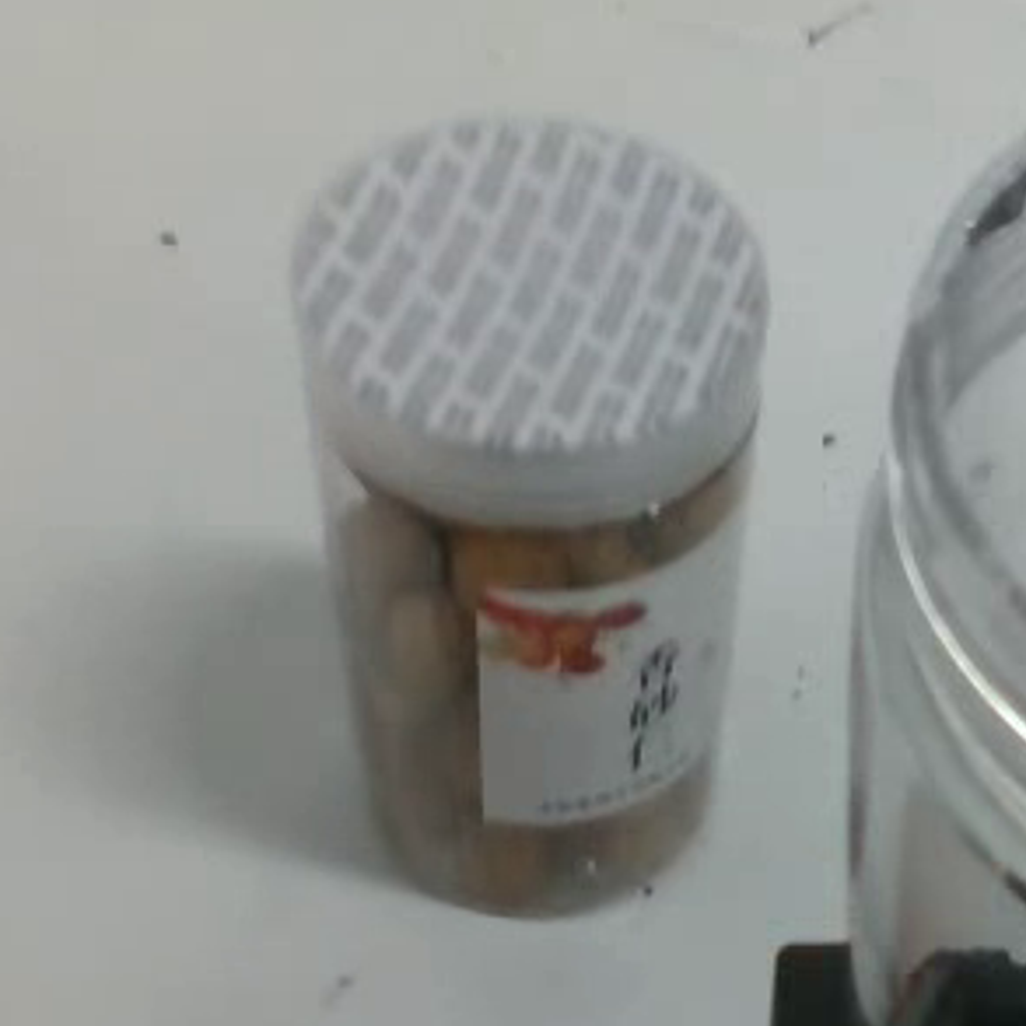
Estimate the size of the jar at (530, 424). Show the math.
Real span ≈ 13.0 cm
Edge pixels: (530, 124), (530, 912)
Span in the image = 912 - 124 = 788 px
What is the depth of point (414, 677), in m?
0.318
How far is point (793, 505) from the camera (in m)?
0.428
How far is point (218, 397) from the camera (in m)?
0.426
